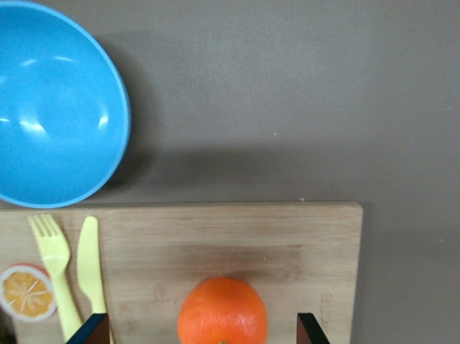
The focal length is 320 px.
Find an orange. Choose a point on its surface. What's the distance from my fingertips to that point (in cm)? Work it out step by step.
Where the fingertips would meet: at (204, 320), depth ≈ 16.4 cm
Orange: at (222, 319), depth ≈ 23.8 cm
Ahead = object depth − fingertip depth = 23.8 − 16.4 = 7.4 cm
Right of the fingertips ≈ 0.9 cm
Down from the fingertips ≈ 2.8 cm
Total distance = √(ahead² + right² + down²) = √(7.4² + 0.9² + 2.8²) = 8.0 cm
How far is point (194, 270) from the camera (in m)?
0.286
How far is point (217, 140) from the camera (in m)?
0.269
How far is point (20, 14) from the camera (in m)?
0.203
